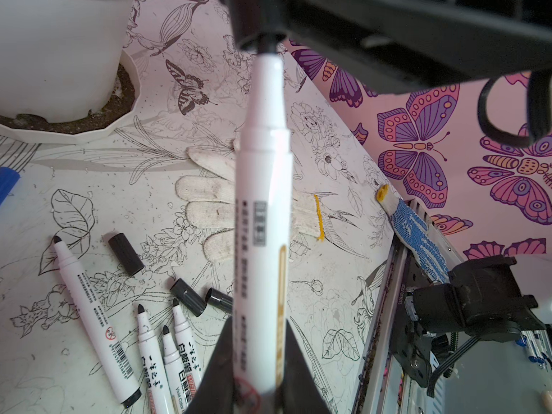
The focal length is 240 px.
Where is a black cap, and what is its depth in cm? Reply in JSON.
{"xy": [184, 293], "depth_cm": 21.5}
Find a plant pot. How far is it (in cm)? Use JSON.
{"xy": [23, 44], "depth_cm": 15.5}
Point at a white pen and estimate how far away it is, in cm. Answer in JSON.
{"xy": [158, 384], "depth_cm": 17.7}
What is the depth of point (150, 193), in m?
0.248
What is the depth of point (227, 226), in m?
0.278
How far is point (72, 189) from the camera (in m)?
0.211
